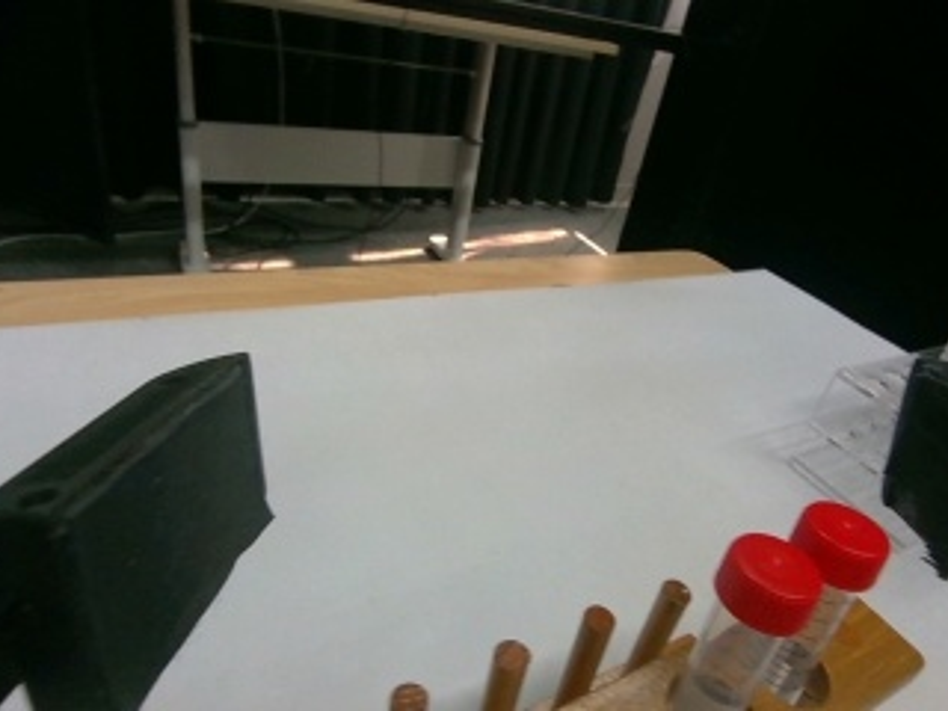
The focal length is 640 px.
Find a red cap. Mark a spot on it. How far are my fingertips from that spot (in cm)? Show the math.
Where the fingertips would meet: pixel (571, 394), depth ~ 11.2 cm
Red cap: pixel (768, 582), depth ~ 13.6 cm
Forward = object depth - fingertip depth = 13.6 - 11.2 = 2.4 cm
Right of the fingertips ~ 4.4 cm
Down from the fingertips ~ 4.1 cm
Distance = sqrt(forward**2 + right**2 + down**2) = sqrt(2.4**2 + 4.4**2 + 4.1**2) = 6.5 cm
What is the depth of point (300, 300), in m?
0.490
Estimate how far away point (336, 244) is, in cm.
200.6
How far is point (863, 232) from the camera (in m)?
1.192
